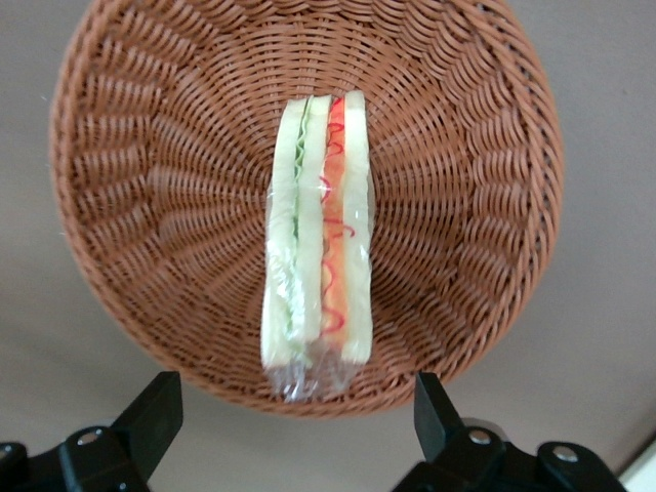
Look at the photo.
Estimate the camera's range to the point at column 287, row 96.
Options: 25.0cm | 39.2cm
25.0cm
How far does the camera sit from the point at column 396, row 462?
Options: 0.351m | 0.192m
0.351m
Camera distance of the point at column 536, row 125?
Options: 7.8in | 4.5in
7.8in
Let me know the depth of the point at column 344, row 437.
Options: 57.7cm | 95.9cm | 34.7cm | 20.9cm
34.7cm
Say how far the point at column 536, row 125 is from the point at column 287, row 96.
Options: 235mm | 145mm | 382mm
145mm
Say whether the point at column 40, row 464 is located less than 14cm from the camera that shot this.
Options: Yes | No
Yes
